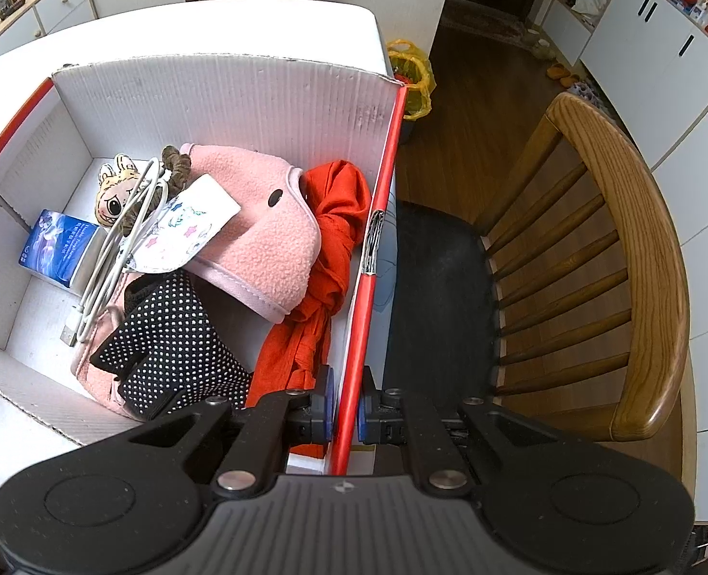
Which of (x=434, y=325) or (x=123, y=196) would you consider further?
(x=434, y=325)

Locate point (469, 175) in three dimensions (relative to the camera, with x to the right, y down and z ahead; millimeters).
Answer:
(440, -424, 1269)

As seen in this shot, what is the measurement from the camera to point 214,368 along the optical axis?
176 millimetres

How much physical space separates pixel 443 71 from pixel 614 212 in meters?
1.570

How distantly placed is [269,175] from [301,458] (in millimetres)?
169

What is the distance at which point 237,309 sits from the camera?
221mm

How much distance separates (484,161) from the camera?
1.315 meters

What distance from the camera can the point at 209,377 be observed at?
0.175 metres

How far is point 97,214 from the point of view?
0.224m

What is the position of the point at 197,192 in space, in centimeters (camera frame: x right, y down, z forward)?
(-9.2, -5.7, 19.4)

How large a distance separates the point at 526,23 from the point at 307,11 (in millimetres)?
2704

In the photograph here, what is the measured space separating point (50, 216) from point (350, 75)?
0.250 m

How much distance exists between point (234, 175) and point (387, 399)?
18.6 cm

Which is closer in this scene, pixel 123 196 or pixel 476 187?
pixel 123 196

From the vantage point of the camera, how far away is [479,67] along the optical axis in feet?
5.388

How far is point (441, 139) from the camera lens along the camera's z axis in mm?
1333

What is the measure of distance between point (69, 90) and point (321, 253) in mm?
254

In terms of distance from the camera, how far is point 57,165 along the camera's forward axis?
0.722 feet

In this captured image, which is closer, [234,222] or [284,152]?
[234,222]

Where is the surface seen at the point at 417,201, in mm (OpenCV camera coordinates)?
(215, -290, 1183)

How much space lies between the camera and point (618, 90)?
4.582ft

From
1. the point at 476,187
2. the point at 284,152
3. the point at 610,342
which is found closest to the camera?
the point at 284,152

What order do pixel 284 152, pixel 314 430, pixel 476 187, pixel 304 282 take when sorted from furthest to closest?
pixel 476 187 → pixel 284 152 → pixel 304 282 → pixel 314 430
